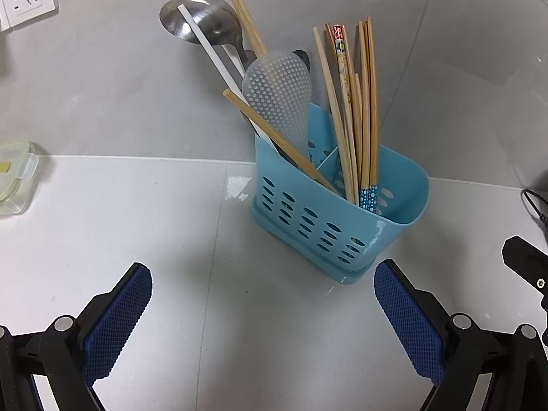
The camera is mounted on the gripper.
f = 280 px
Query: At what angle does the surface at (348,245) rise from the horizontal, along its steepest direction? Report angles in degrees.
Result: Approx. 88 degrees
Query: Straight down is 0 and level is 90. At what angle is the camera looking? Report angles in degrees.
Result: Approx. 34 degrees
